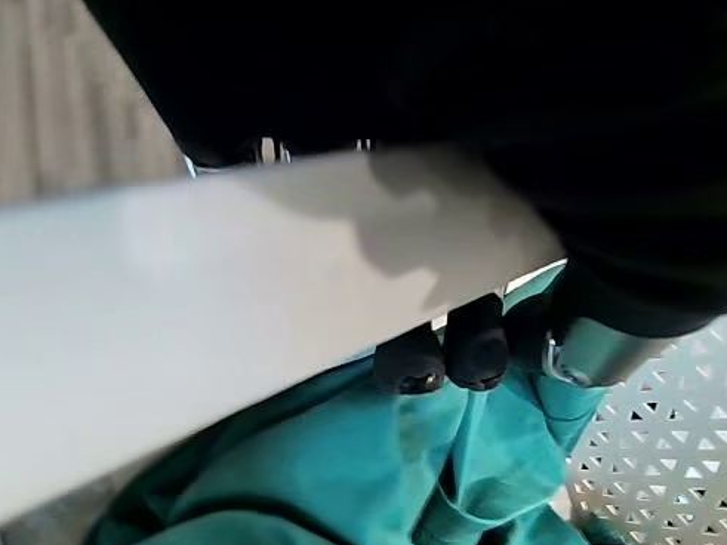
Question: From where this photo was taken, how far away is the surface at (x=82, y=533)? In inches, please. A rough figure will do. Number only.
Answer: 6

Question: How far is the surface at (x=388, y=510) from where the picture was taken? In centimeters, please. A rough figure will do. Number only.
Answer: 11

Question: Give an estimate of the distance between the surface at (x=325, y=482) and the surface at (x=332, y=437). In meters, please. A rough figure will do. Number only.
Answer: 0.01

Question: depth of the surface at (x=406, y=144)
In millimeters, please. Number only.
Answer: 70

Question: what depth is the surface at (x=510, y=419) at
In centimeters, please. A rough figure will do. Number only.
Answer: 15

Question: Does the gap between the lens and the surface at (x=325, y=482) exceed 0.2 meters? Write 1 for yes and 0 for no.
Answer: 0

